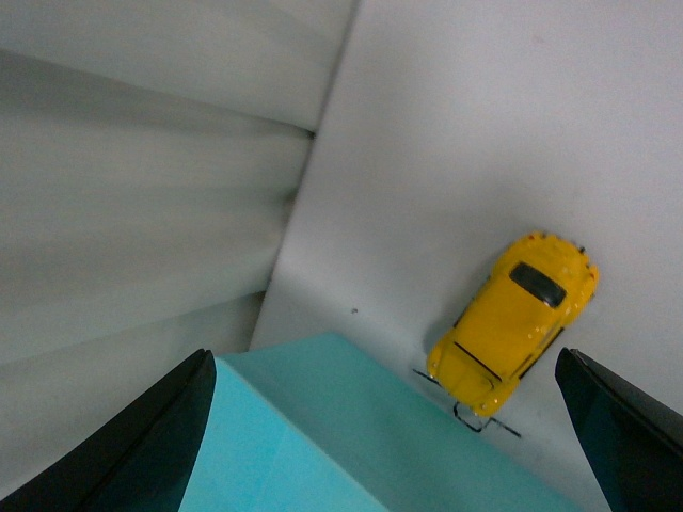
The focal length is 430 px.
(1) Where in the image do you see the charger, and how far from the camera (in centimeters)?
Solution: Not in this picture.
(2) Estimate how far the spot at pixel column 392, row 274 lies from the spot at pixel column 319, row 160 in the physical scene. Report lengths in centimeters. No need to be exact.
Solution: About 10cm.
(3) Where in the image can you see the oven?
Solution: Not in view.
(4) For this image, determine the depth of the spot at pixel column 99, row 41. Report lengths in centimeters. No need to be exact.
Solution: About 14cm.
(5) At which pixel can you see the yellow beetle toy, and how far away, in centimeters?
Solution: column 514, row 318, 20cm
